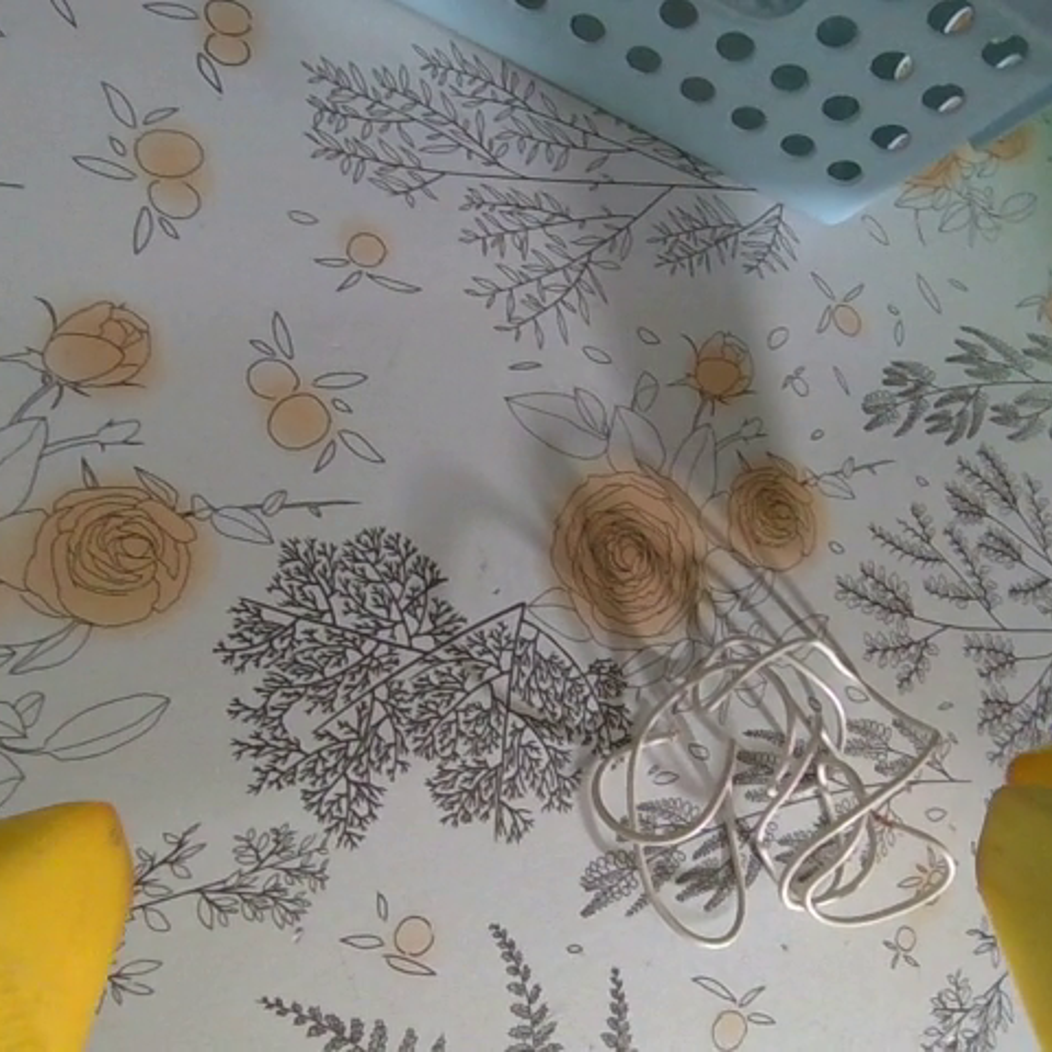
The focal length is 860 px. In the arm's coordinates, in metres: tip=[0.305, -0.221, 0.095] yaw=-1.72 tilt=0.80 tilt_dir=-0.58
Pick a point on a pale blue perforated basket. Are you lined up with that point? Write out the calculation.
Pale blue perforated basket: pixel (818, 99)
Going straight down, the gripper lands at: (389, 806)
Offset right in the image ≈ 0.083 m
Offset up in the image ≈ 0.152 m
Image right, in the arm's axes = (cos(yaw), sin(yaw)) = (cos(-1.72), sin(-1.72)) = (-0.149, -0.989)
Image up, in the arm's axes = (-sin(yaw), cos(yaw)) = (0.989, -0.149)
Move = offset right · image right + offset up · image up = 0.083 · (-0.149, -0.989) + 0.152 · (0.989, -0.149) = (0.138, -0.105) m
Goal = tip + move = (0.305, -0.221) + (0.138, -0.105) = (0.443, -0.326) m
Distance to move = √(0.138² + (-0.105)²) = 0.173 m
Lined up (within 0.02 m)? 0.173 ≥ 0.02, so no
